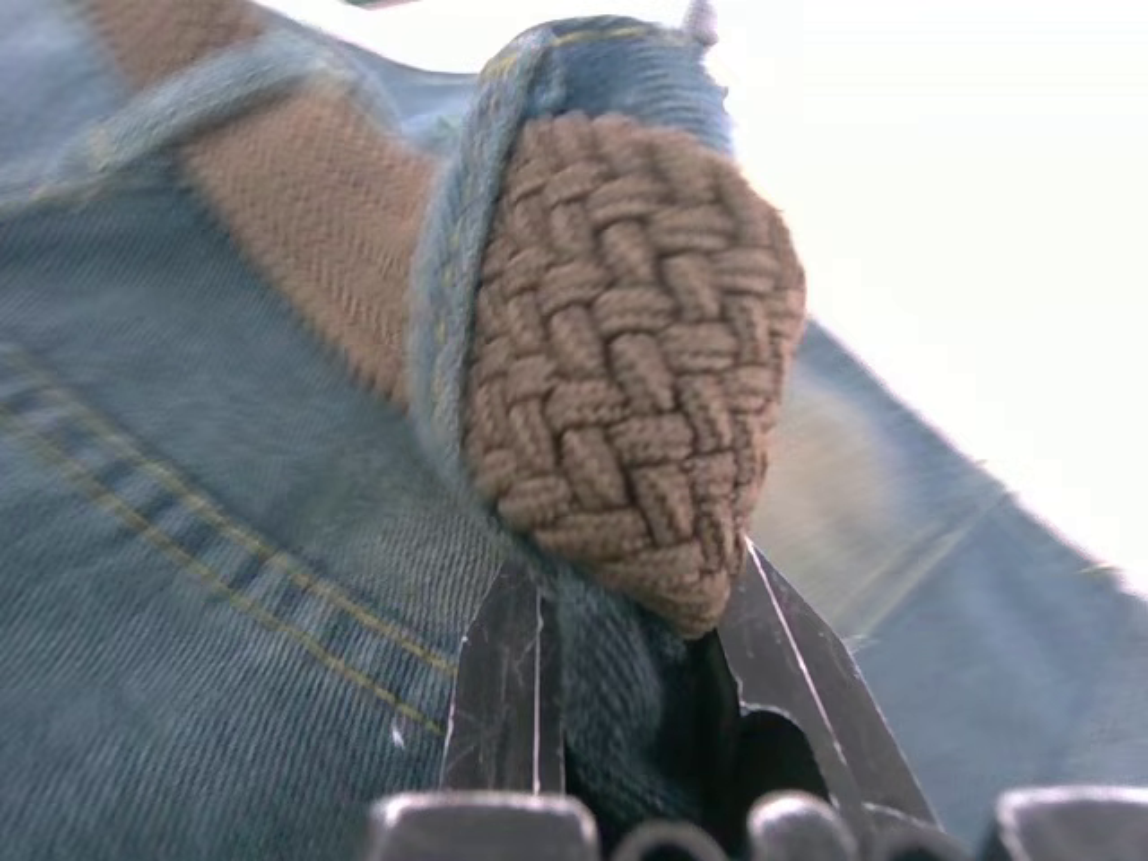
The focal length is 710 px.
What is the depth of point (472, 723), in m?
0.060
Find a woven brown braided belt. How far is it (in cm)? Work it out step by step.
Pixel: (639, 313)
Edge pixels: (575, 561), (682, 135)
Size in pixels = sqrt((682 - 575)^2 + (561 - 135)^2) = 439 px
Real size: about 4.2 cm
Depth = focal length * real size / size in pixels = 710 * 4.2 / 439 = 6.8 cm
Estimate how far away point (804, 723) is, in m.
0.061
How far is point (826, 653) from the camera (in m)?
0.067
